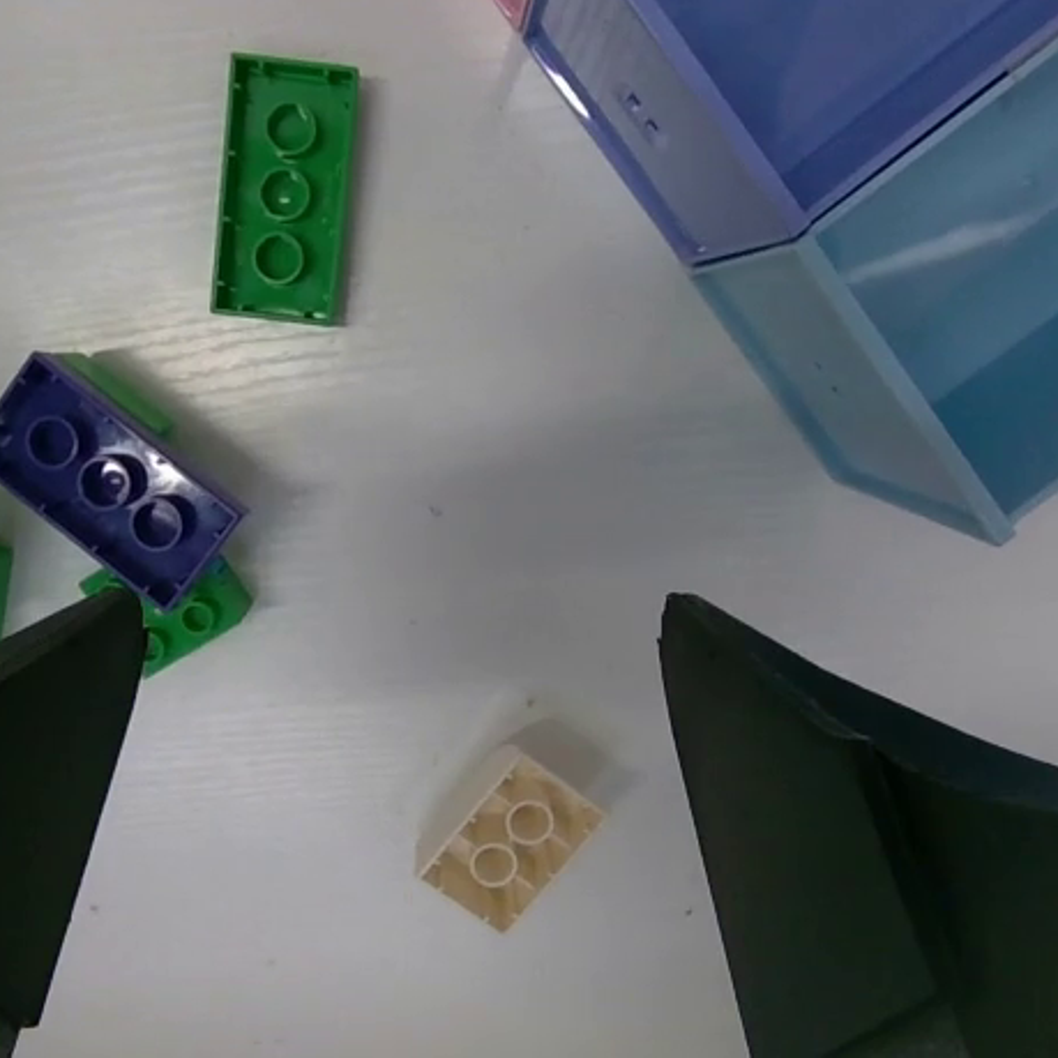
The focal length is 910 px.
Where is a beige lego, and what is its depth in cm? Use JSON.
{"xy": [512, 826], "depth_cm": 24.9}
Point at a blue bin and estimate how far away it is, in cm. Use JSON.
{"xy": [747, 84], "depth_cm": 23.1}
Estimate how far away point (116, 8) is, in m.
0.229
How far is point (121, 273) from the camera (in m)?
0.241
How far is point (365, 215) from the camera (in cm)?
23.8
